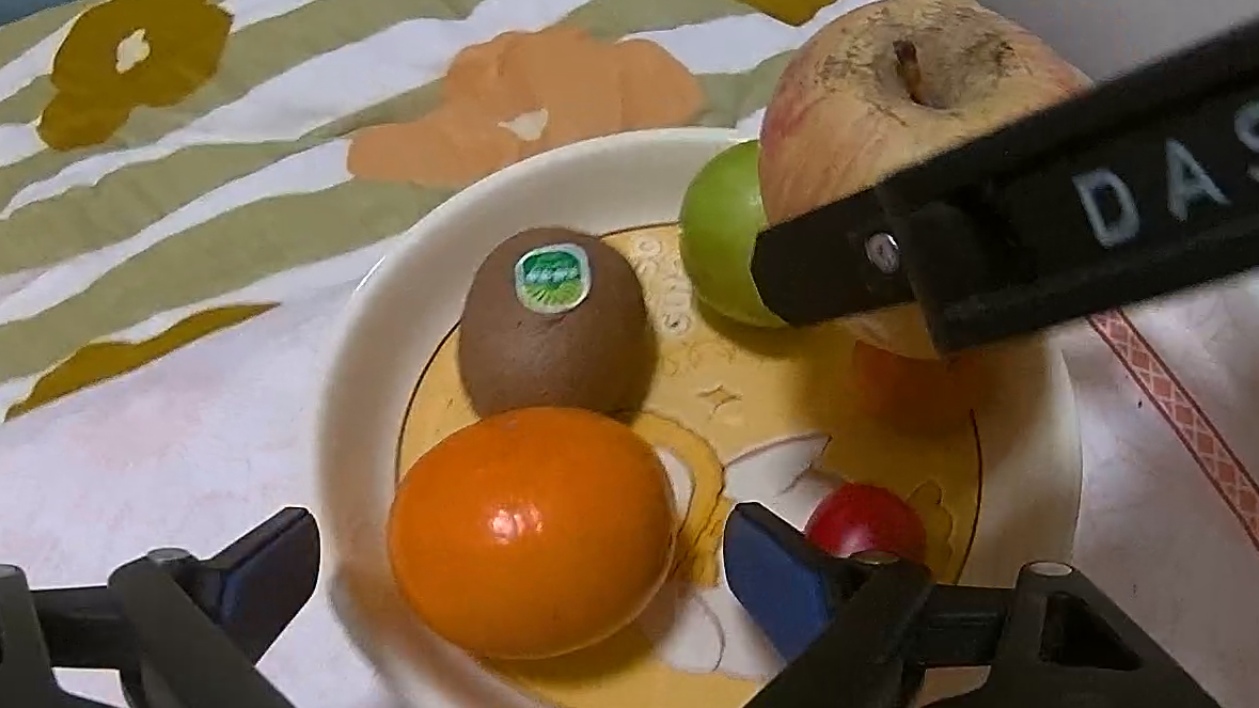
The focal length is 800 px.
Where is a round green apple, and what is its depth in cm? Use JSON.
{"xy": [721, 207], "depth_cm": 20.7}
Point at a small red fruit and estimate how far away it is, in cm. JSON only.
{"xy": [851, 520], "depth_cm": 16.3}
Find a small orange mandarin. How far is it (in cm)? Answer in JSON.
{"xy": [531, 534], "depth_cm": 12.2}
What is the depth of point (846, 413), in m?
0.21
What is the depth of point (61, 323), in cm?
57.5
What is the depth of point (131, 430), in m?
0.25
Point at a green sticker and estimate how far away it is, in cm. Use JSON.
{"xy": [554, 279], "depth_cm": 20.4}
